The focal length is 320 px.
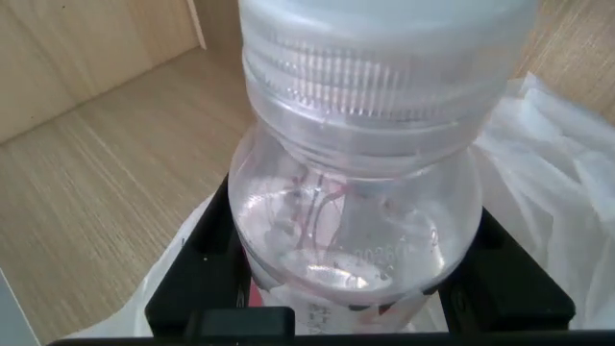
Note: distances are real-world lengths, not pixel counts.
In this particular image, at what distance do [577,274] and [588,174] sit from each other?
7.5 cm

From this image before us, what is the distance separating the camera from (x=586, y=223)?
22.7cm

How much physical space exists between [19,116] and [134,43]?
14.3cm

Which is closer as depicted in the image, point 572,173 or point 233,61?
point 572,173

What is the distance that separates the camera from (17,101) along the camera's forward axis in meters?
0.325

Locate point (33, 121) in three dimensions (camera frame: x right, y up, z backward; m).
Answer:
(-0.281, 0.051, -0.319)

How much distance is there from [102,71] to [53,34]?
57 millimetres

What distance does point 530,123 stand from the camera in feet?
0.776

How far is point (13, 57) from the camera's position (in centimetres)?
32.2

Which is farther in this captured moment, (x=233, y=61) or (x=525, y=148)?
(x=233, y=61)

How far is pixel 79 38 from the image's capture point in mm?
352

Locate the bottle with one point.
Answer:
[360,192]

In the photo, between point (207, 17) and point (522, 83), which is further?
point (207, 17)

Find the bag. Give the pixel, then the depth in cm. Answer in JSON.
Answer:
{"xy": [567, 192], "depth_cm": 23.5}

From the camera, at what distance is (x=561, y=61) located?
0.655 ft

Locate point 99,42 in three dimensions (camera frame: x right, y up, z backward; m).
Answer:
(-0.245, 0.151, -0.366)

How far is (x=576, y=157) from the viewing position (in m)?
0.229

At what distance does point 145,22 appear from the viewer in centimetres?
37.9

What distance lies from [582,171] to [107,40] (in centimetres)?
49.0
